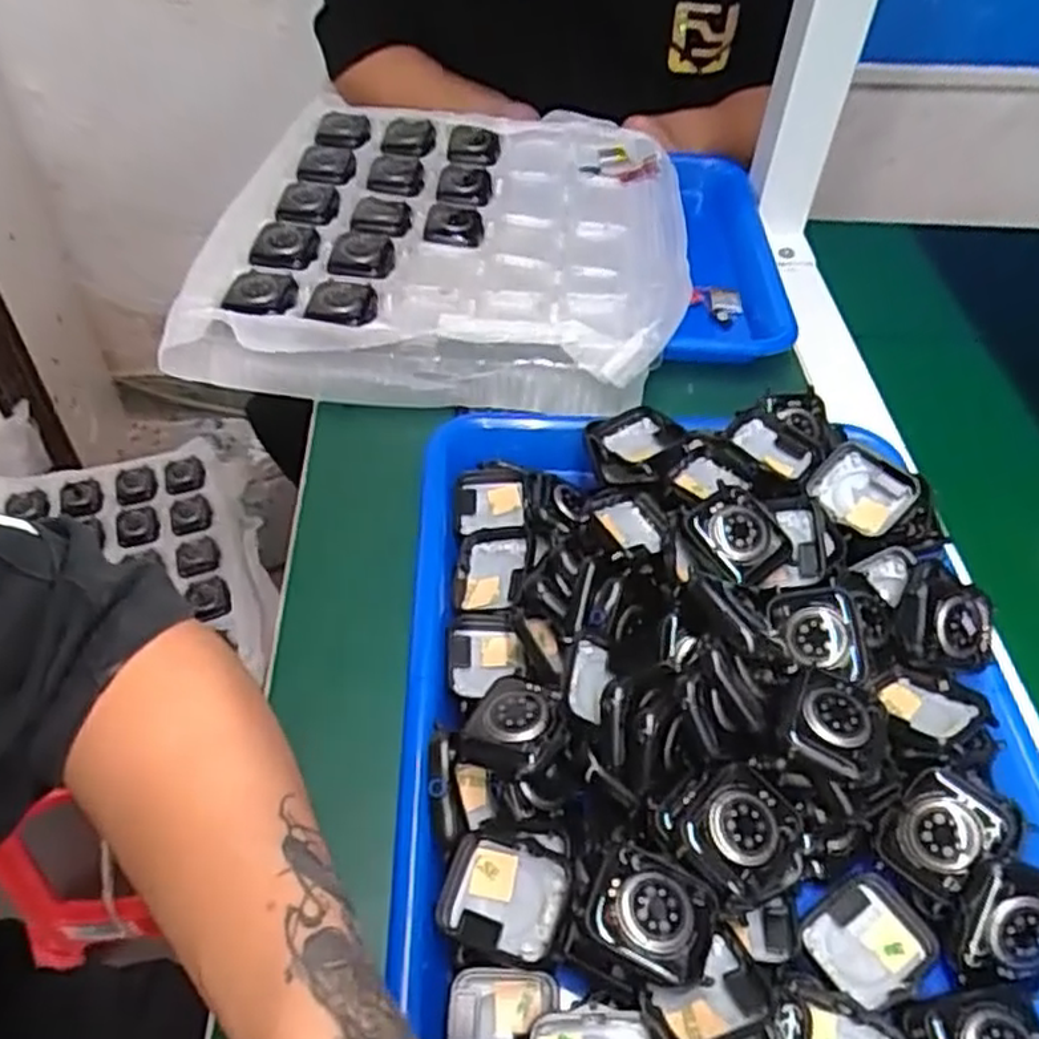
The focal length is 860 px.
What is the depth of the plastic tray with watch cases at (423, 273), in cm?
57.5
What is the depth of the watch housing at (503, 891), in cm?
29.1
